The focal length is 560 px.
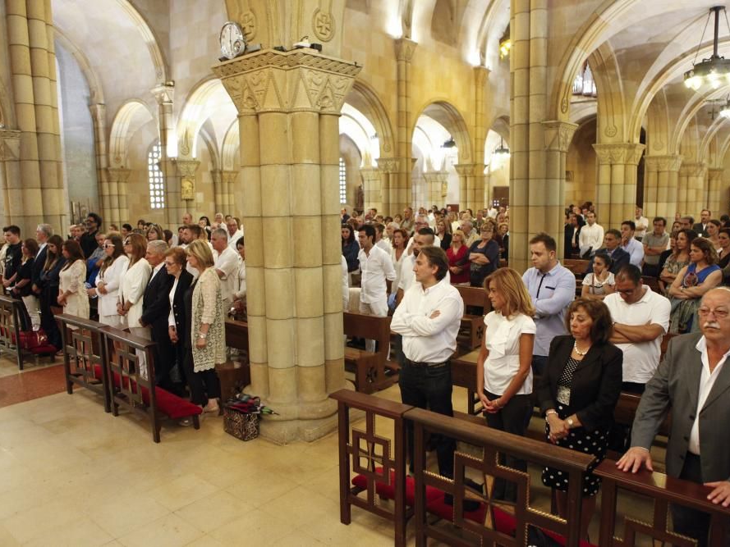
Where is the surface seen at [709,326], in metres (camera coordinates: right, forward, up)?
(1.63, 2.62, -0.25)

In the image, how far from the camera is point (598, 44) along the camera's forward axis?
9995mm

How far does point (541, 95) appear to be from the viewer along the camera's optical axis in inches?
376

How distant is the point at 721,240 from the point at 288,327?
501 centimetres

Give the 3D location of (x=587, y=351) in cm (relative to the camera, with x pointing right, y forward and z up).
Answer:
(135, 336, -47)

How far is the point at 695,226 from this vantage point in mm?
11670

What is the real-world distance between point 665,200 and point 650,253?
1048 cm

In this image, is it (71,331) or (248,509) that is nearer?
(248,509)

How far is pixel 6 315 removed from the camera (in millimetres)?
7428

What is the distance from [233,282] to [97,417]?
2207 mm

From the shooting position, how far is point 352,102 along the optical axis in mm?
18584

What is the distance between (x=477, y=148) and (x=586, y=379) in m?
16.5

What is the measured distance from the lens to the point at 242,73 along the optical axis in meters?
5.10

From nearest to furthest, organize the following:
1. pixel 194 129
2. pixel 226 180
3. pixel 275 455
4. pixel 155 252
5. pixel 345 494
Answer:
pixel 345 494
pixel 275 455
pixel 155 252
pixel 194 129
pixel 226 180

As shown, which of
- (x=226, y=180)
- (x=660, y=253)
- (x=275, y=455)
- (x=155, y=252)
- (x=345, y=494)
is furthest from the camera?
(x=226, y=180)

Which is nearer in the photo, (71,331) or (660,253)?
(71,331)

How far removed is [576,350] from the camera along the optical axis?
3423mm

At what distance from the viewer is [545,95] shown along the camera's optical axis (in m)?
9.63

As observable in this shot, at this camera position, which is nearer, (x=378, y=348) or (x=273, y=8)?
(x=273, y=8)

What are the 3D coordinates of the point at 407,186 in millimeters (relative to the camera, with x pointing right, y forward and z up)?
(1262, 16548, 2562)

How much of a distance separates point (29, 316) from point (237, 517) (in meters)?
5.76

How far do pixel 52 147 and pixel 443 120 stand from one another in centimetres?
1358

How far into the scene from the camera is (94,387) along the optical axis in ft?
20.1
